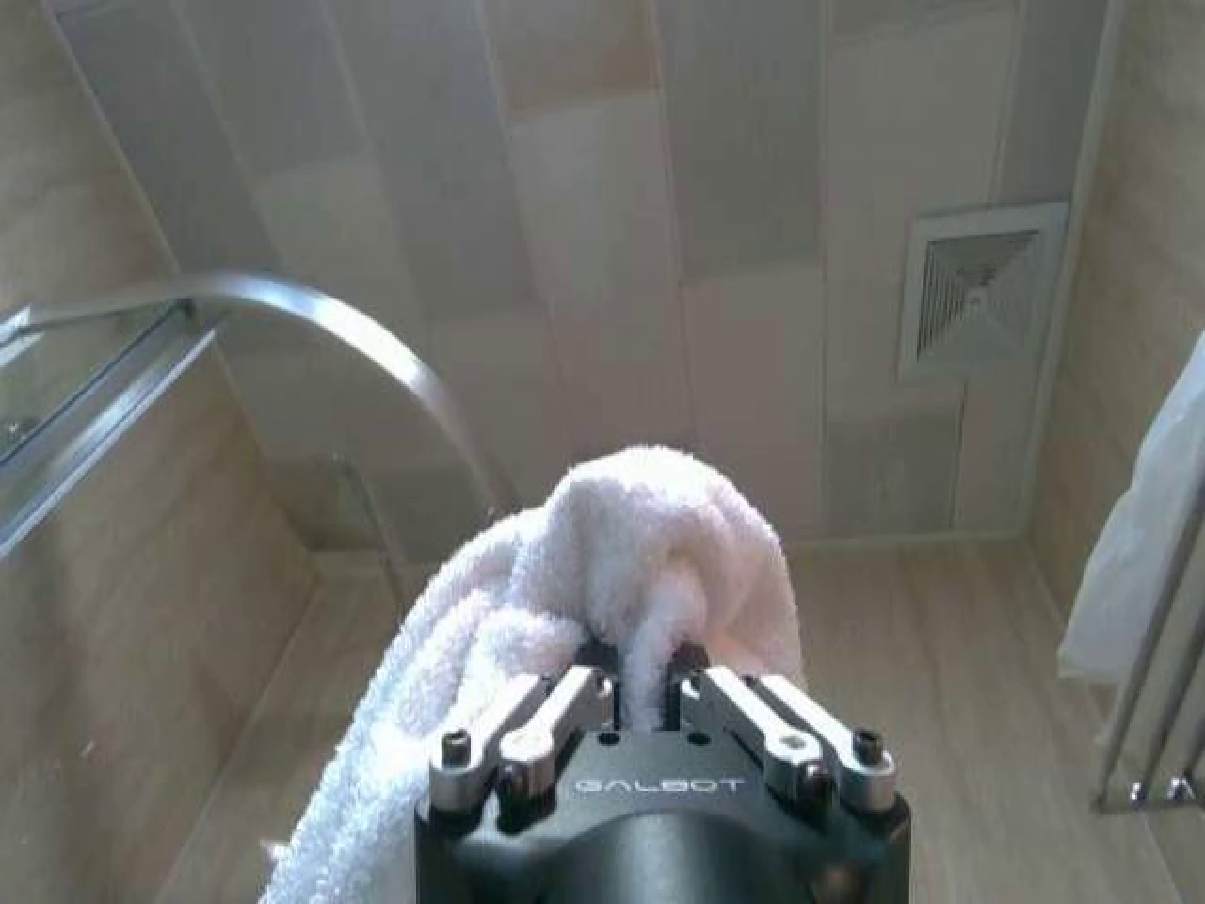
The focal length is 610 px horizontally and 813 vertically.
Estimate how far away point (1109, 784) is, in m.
0.824
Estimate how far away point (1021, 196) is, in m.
1.137
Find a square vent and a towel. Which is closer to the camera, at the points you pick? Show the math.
Square vent: pixel (981, 274), depth ≈ 120.8 cm
Towel: pixel (646, 556), depth ≈ 21.0 cm
Compare the depths: 21.0 < 120.8
Closer to the camera: towel
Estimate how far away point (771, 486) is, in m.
1.486
